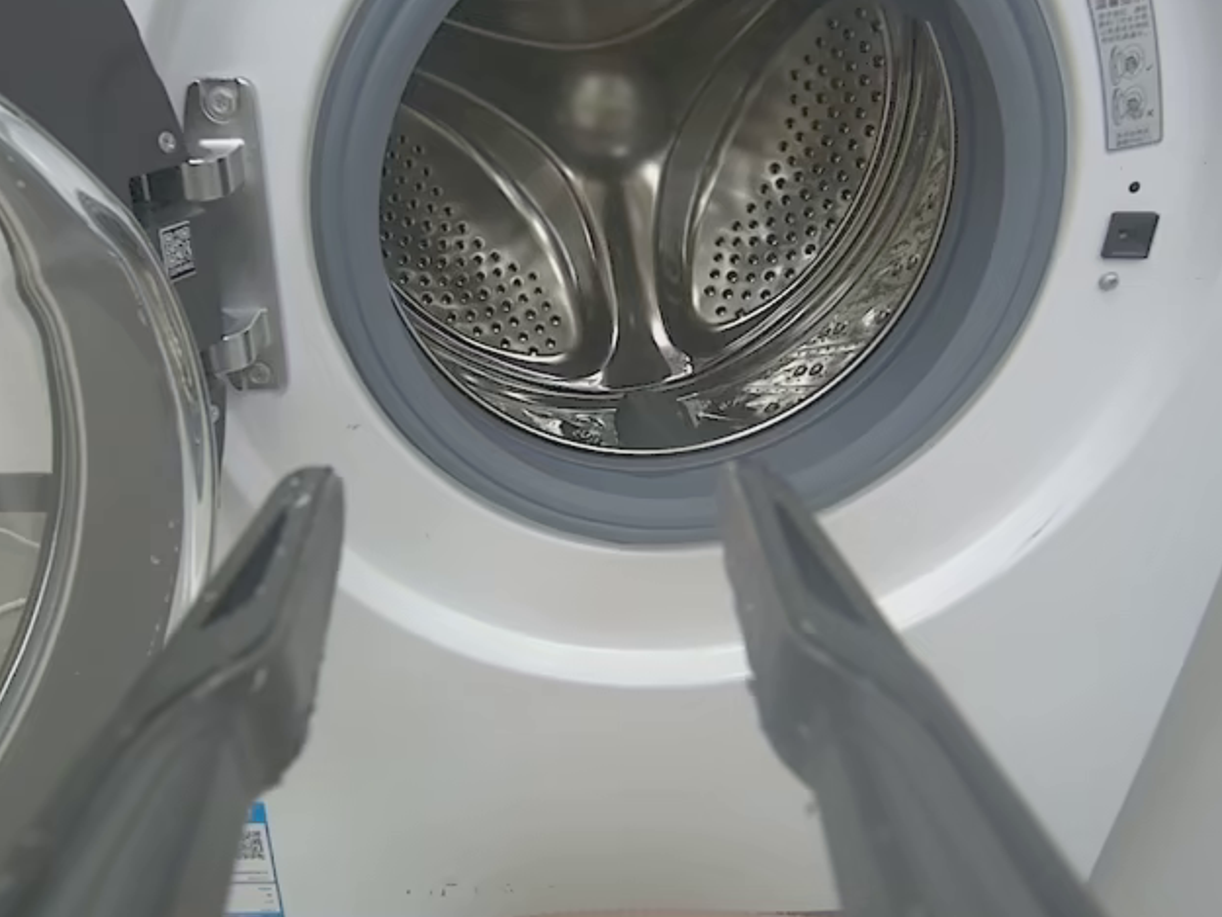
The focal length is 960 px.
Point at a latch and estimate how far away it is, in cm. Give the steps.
Pixel: (196, 200)
Opposite edges: (187, 93), (218, 375)
Apparent size = sqrt((218 - 187)^2 + (375 - 93)^2) = 284 px
Actual size ≈ 12.1 cm
Depth = focal length * actual size / apparent size = 960 * 12.1 / 284 = 40.9 cm
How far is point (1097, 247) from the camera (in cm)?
44.5
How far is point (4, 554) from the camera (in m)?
0.306
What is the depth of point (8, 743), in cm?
31.7
